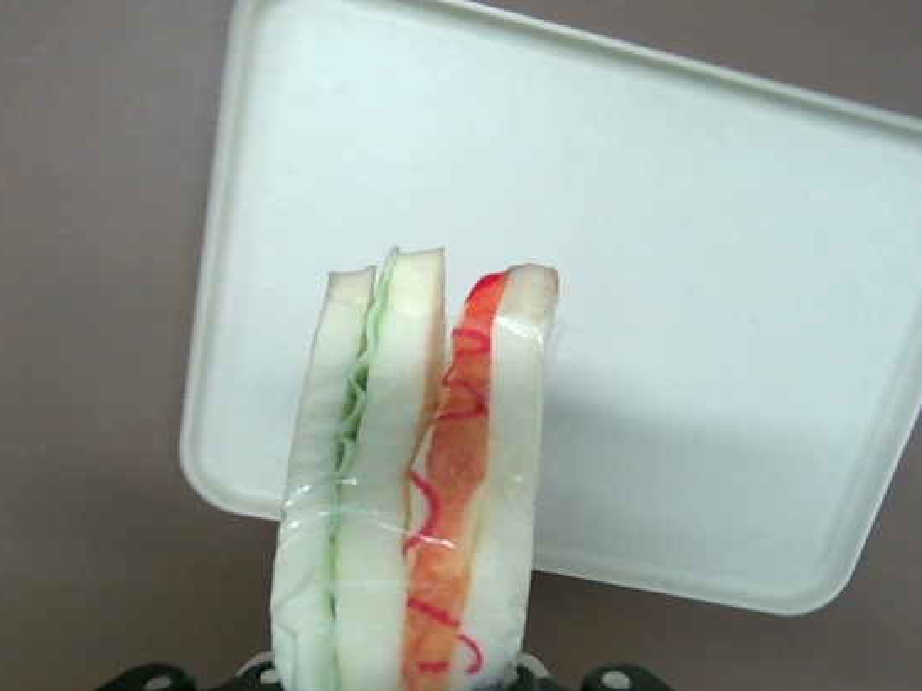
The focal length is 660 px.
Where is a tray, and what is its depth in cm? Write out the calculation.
Location: (705, 339)
Edges: (537, 520), (626, 45)
Size in pixels = sqrt((626 - 537)^2 + (520 - 45)^2) = 483 px
Real size: about 24.1 cm
Distance = focal length * real size / size in pixels = 660 * 24.1 / 483 = 32.9 cm
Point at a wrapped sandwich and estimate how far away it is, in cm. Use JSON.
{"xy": [415, 524], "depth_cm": 10.8}
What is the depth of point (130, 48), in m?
0.298
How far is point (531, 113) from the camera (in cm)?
30.9
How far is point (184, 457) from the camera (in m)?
0.343
